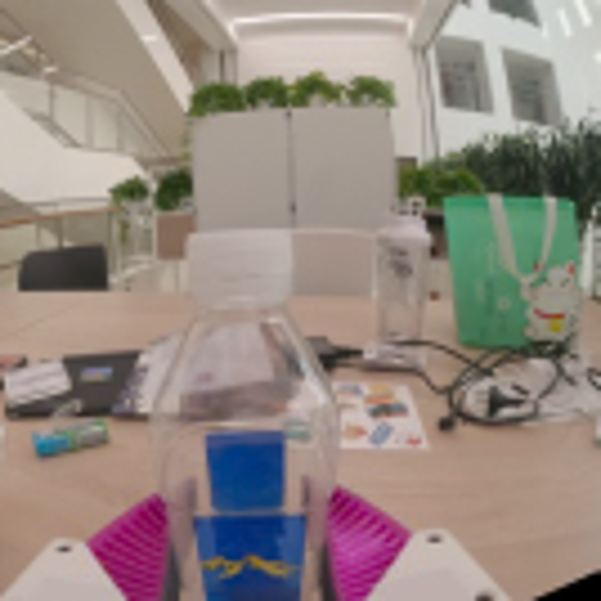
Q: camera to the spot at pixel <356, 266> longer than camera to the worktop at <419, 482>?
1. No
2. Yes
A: 2.
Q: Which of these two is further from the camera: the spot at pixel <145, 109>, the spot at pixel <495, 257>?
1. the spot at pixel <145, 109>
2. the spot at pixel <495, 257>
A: 1.
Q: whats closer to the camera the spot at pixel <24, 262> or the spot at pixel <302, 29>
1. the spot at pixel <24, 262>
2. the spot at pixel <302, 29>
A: 1.
